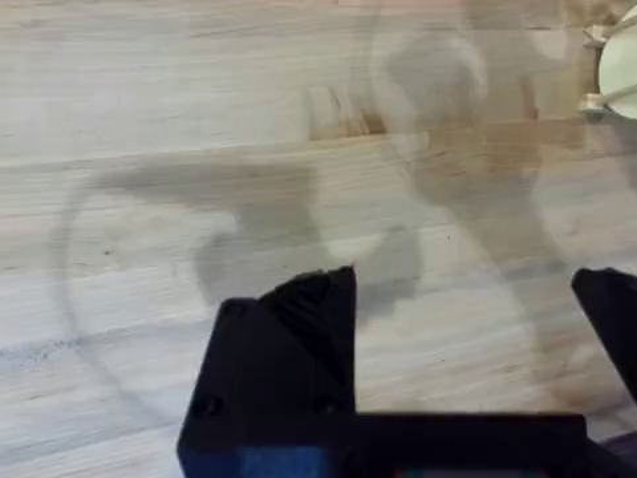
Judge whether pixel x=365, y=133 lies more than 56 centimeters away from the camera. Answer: no
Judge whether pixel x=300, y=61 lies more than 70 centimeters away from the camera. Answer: no
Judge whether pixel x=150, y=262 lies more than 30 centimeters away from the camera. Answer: yes
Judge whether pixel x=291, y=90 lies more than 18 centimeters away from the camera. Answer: yes
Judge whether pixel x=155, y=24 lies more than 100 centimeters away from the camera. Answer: no
